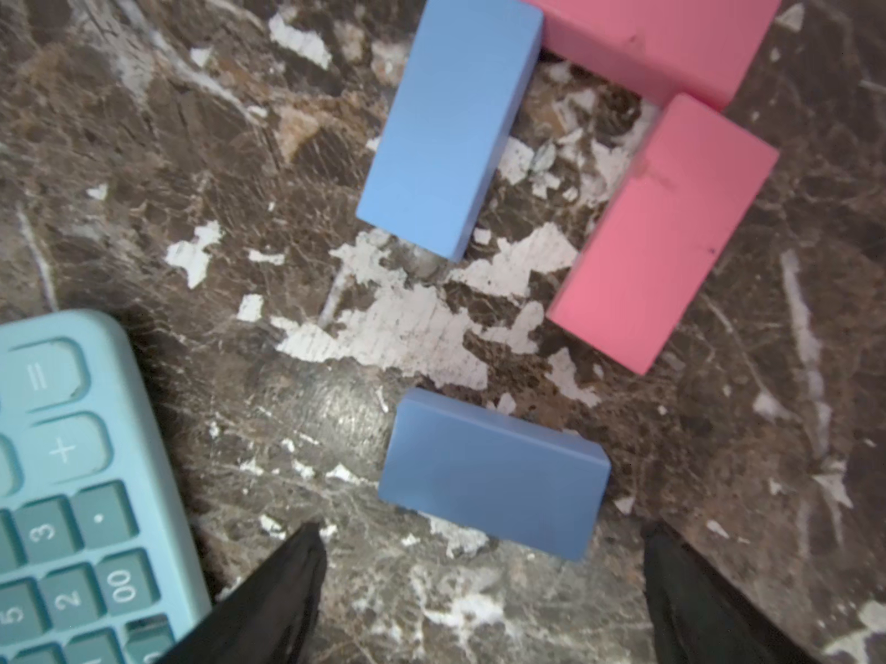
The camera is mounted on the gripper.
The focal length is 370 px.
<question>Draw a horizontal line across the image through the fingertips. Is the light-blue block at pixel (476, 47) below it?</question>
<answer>No.</answer>
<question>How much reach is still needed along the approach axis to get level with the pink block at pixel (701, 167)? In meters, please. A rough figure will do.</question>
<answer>0.04</answer>
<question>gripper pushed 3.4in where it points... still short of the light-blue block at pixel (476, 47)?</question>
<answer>No.</answer>
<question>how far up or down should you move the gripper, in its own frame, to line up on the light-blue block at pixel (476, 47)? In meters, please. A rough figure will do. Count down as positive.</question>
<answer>-0.11</answer>
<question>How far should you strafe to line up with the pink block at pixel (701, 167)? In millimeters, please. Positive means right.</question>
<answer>53</answer>
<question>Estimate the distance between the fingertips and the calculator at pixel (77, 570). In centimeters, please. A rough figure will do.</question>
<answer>13</answer>
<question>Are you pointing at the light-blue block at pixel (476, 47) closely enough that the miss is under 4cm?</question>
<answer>No.</answer>
